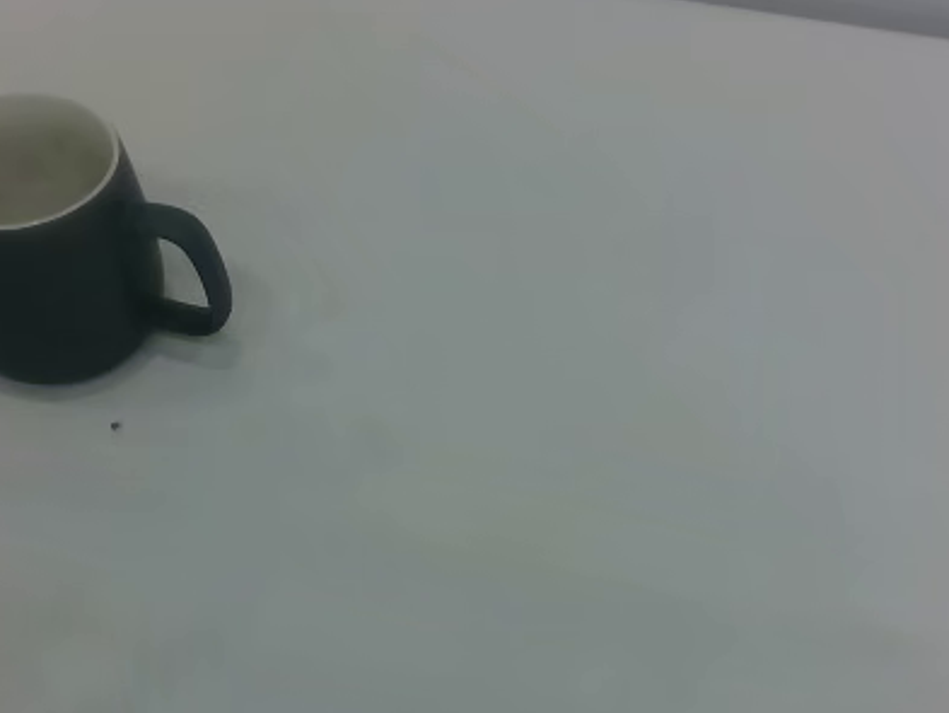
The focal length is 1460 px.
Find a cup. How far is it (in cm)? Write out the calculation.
Position in the image: (37, 223)
Endpoints: (10, 95), (109, 367)
Size in pixels = √((109 − 10)² + (367 − 95)²) = 289 px
Physical size ≈ 10.8 cm
Depth = focal length × physical size / size in pixels = 1460 × 10.8 / 289 = 54.6 cm
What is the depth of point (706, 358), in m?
0.60
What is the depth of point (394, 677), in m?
0.52
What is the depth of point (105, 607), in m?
0.54
